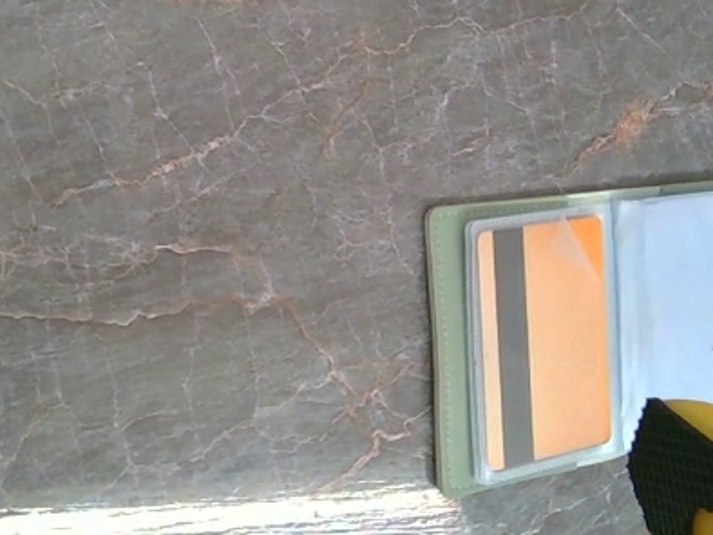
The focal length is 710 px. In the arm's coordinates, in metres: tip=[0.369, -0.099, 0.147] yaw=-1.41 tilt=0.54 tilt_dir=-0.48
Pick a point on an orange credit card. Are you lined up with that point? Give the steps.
Orange credit card: pixel (540, 291)
Where the gripper would land: (142, 268)
Gap right in the image ≈ 0.139 m
Gap up in the image ≈ -0.016 m
Image right, in the arm's axes = (cos(yaw), sin(yaw)) = (cos(-1.41), sin(-1.41)) = (0.160, -0.987)
Image up, in the arm's axes = (-sin(yaw), cos(yaw)) = (0.987, 0.160)
Move = gap right · image right + gap up · image up = 0.139 · (0.160, -0.987) + (-0.016) · (0.987, 0.160) = (0.006, -0.140) m
Goal = tip + move = (0.369, -0.099) + (0.006, -0.140) = (0.375, -0.239) m
Distance to move = √(0.006² + (-0.140)²) = 0.140 m
Lined up (within 0.02 m)? 0.140 ≥ 0.02, so no
